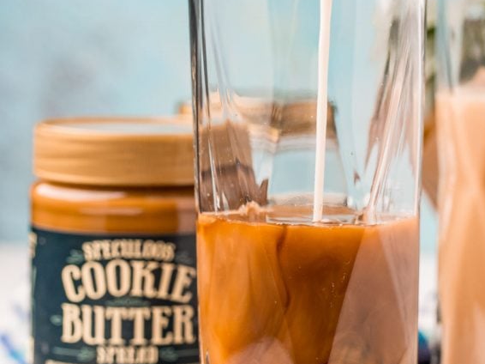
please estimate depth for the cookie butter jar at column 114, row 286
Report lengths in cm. Approximately 62.8 centimetres
